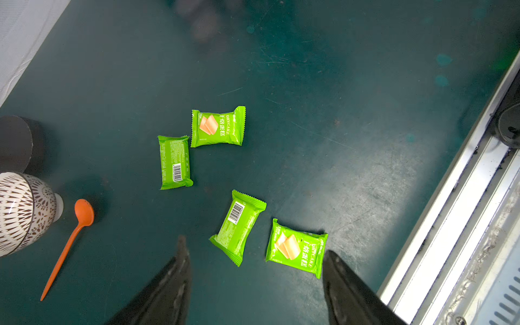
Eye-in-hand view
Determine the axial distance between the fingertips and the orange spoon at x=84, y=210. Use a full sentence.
The gripper's remaining advance to be level with the orange spoon at x=84, y=210 is 16.0 cm.
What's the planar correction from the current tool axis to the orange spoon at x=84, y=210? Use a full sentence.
The sideways and vertical offset from the gripper's axis to the orange spoon at x=84, y=210 is 27.4 cm to the left and 11.3 cm down.
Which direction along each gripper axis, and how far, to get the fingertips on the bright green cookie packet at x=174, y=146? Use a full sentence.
The fingertips will meet the bright green cookie packet at x=174, y=146 after a gripper-frame move of 12.7 cm to the left, 2.4 cm down and 19.4 cm forward.
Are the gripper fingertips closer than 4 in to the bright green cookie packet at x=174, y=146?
no
